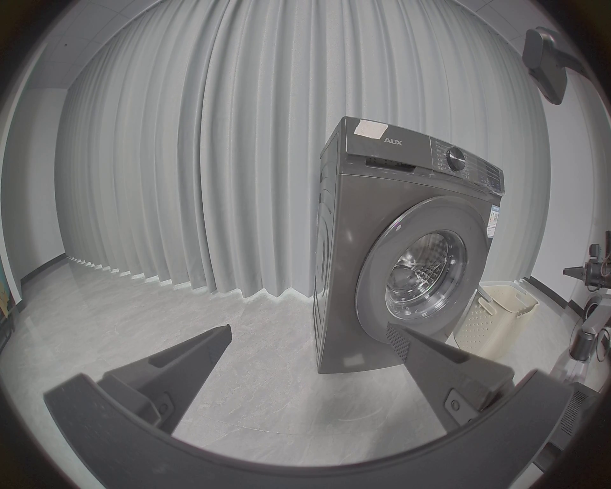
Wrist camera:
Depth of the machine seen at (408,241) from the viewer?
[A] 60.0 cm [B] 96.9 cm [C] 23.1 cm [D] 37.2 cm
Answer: [D]
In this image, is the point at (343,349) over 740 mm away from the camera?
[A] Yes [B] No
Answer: [B]
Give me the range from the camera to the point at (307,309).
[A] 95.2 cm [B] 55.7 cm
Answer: [A]
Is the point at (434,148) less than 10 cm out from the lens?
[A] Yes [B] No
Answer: [B]
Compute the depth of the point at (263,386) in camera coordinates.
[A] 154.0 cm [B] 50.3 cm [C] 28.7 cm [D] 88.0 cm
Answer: [B]
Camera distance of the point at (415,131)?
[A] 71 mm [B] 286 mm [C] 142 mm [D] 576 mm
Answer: [B]
